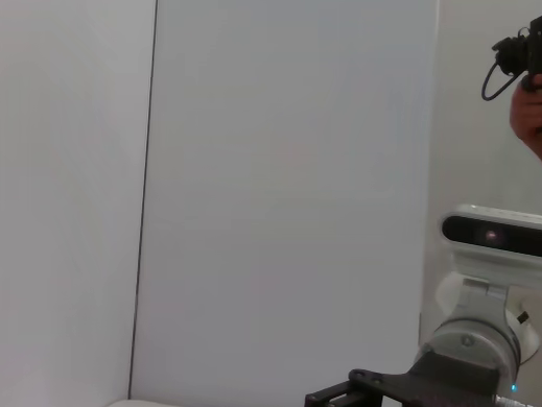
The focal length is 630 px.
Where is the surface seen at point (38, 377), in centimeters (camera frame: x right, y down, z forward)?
(-25.0, 18.7, 68.0)

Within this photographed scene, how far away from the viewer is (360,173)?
82.9cm

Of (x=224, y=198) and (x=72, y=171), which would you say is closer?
(x=72, y=171)

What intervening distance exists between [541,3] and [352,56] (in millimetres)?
962

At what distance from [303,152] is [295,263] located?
5.80 inches

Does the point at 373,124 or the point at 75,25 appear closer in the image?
the point at 75,25

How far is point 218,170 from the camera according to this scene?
867 mm

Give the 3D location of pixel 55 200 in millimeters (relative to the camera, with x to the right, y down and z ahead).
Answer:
(-234, -3, 684)

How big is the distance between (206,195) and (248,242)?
87 mm

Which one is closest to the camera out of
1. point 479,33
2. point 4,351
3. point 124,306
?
point 4,351

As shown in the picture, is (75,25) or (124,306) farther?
(124,306)

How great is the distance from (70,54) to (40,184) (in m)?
0.150

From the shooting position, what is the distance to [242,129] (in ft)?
2.822

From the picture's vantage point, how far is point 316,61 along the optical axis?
33.08 inches

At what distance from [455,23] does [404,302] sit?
1.015 metres

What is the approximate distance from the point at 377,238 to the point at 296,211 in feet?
0.363

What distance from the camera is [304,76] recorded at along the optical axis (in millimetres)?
843

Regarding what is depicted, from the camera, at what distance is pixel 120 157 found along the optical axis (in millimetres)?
817

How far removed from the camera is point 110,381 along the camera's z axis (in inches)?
32.88

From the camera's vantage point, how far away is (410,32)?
819 mm

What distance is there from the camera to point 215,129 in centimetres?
86.8

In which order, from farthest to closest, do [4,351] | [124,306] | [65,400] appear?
[124,306]
[65,400]
[4,351]

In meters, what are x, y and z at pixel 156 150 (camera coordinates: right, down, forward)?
(-0.161, -0.074, 0.886)
